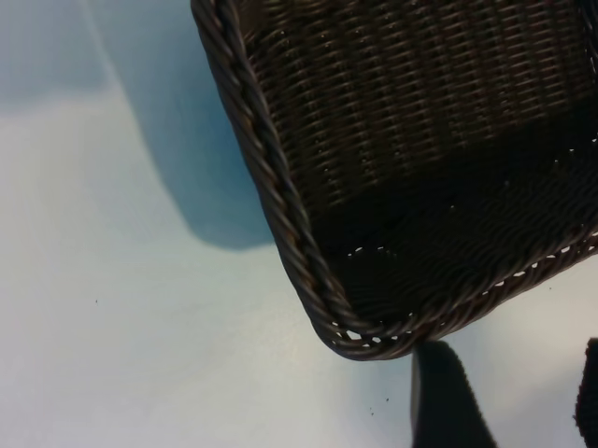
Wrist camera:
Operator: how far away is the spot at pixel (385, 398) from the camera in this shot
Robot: ~24.5 cm
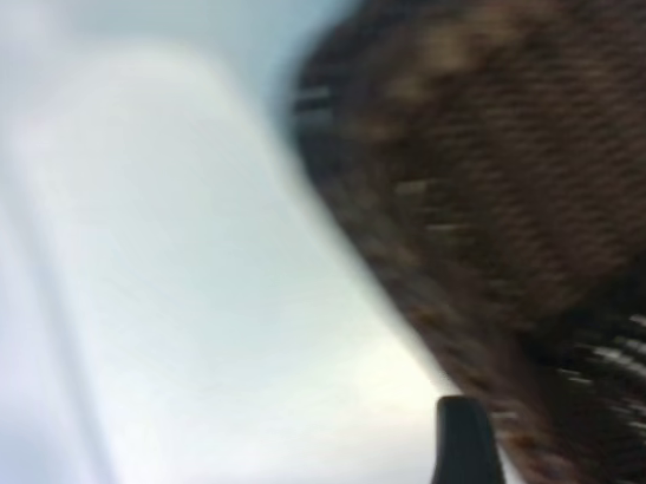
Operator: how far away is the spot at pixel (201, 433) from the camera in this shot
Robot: ~23.6 cm
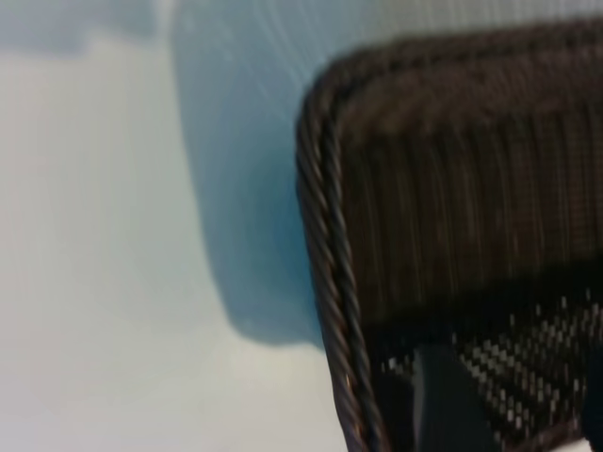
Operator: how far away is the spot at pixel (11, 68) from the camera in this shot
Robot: ~16.6 cm
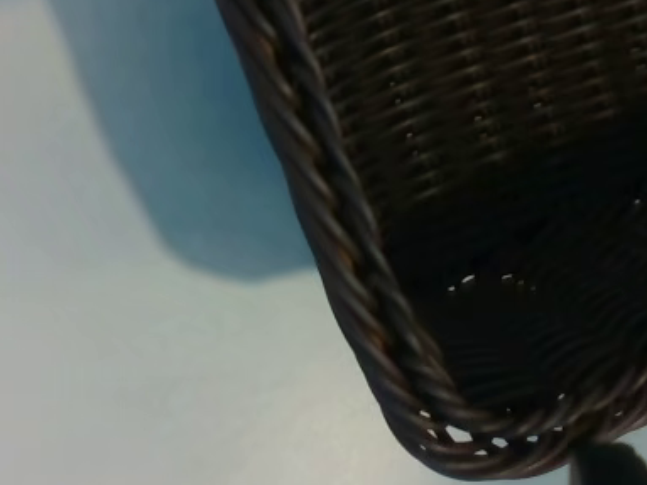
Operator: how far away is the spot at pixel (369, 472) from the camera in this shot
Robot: ~22.6 cm
